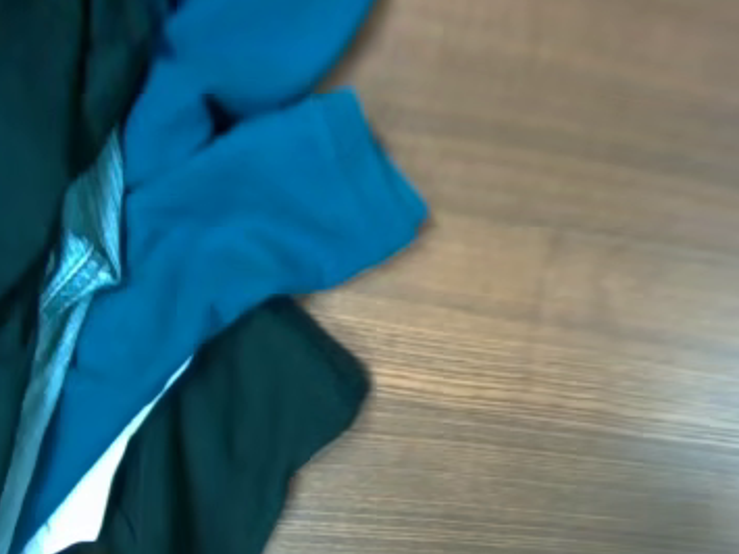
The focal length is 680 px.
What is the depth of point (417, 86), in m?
0.36
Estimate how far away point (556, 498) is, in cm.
35.4
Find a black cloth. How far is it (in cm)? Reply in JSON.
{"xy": [265, 398], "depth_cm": 31.2}
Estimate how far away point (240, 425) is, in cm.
30.9
